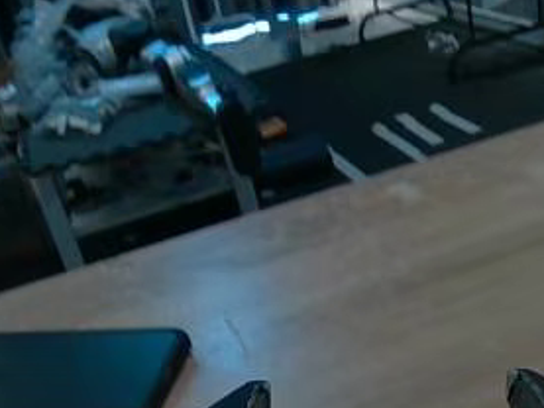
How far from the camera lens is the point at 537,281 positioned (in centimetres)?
37.4

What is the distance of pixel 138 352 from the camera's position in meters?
0.375

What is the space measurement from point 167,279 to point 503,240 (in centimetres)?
18.4

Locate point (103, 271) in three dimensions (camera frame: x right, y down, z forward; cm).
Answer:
(-9.8, 4.1, 47.9)

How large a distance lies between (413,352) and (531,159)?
0.208m

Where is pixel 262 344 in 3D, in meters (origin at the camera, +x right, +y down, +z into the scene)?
(-0.005, 0.066, 0.374)

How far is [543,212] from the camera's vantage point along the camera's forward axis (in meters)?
0.435

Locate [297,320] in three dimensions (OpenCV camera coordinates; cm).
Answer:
(1.2, 5.7, 38.8)

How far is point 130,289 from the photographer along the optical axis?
451mm

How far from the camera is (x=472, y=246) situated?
1.372ft

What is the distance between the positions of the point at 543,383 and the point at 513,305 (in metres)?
0.273

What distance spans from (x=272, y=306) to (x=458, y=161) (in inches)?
7.25

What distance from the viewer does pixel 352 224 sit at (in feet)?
1.549

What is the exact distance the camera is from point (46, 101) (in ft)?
6.168

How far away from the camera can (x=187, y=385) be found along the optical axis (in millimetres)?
358

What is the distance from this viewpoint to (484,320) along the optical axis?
1.160 ft

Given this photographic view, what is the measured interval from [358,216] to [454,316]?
0.424 feet
